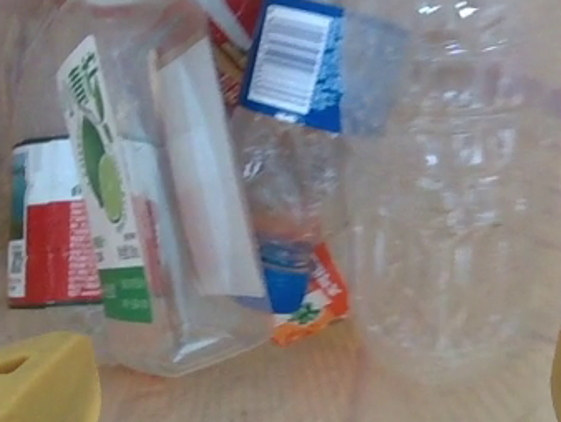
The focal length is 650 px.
### How far should the end effector advance along its axis to be level with the bottle seen at <185, 306>? Answer in cm. Digits only.
8.8

### Q: lateral offset of the bottle seen at <185, 306> from the end effector's fingertips. Answer in cm. Digits only. Count right as positive.
-4.2

